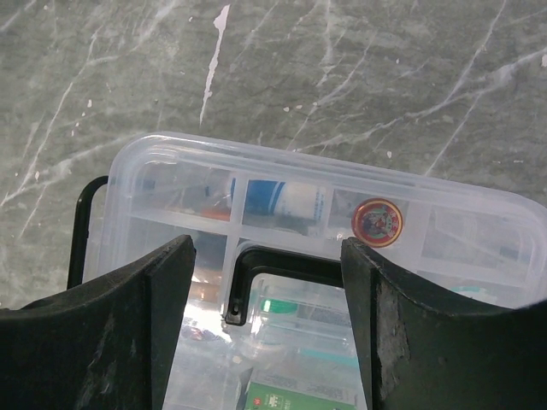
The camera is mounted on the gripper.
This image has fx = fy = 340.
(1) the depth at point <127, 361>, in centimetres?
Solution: 8.4 cm from the camera.
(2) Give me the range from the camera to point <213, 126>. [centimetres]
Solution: Around 28.6 cm.
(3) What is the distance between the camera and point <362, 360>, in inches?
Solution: That's 4.3 in.
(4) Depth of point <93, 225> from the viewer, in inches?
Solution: It's 11.9 in away.
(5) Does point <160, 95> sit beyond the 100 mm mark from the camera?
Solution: yes
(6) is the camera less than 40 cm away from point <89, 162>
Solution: yes
